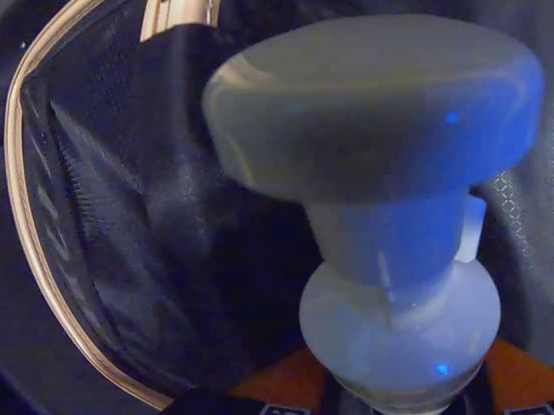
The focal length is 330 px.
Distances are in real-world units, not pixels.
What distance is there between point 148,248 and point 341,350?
0.124 metres

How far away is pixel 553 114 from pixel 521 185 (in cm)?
3.6

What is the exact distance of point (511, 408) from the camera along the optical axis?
0.054 meters

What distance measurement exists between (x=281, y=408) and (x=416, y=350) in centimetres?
4.8

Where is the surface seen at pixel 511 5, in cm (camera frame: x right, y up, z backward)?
(8.0, 9.3, -7.6)

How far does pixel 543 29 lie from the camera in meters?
0.073

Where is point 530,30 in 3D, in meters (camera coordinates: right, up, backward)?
(0.088, 0.080, -0.076)

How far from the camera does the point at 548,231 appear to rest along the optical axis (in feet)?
0.309

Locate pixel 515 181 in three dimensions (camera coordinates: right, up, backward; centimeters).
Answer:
(8.8, 1.1, -9.5)

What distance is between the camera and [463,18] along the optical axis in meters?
0.088

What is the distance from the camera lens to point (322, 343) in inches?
3.03

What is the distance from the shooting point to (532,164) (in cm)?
9.2

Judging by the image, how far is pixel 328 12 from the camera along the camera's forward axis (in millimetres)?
109

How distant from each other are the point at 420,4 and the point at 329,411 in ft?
0.544

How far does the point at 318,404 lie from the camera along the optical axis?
82 millimetres

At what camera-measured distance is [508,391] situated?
0.203ft
